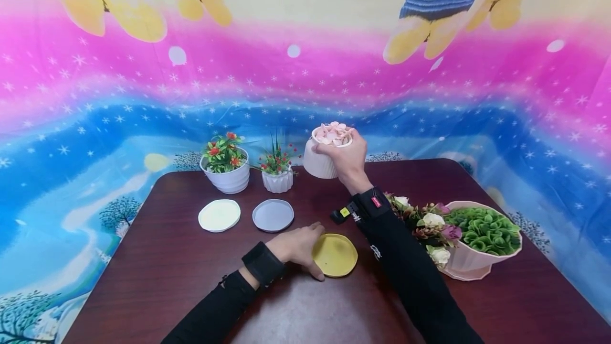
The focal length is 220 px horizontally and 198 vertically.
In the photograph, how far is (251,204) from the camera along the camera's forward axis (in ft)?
2.023

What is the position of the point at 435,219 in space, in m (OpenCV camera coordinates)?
(0.252, 0.100, 0.423)

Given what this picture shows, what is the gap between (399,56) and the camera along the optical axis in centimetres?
47.3

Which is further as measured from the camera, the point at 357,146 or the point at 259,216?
the point at 259,216

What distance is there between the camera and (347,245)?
0.528 metres

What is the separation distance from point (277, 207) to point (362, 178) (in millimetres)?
267

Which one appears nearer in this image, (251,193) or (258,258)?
(258,258)

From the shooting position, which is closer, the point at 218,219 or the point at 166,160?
the point at 218,219

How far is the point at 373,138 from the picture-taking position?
0.721m

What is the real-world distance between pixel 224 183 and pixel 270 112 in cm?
25.4

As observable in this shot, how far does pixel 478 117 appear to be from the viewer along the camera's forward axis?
660 mm

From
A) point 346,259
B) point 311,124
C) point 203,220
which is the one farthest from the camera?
point 311,124

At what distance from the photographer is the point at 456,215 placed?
0.480 meters

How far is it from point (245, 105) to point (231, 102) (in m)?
0.036

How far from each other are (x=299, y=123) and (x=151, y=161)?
1.459 ft

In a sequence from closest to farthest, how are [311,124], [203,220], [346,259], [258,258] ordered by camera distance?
[258,258] < [346,259] < [203,220] < [311,124]

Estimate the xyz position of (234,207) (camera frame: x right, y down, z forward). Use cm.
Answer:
(-17.9, 10.5, 59.5)

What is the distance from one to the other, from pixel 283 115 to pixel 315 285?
48.0 centimetres

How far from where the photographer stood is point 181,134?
60.5 cm

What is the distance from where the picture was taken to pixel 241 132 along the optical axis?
0.656 meters

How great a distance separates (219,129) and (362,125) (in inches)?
16.29

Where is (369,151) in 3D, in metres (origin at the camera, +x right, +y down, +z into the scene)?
(0.227, -0.077, 0.748)

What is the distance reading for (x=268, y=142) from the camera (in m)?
0.695
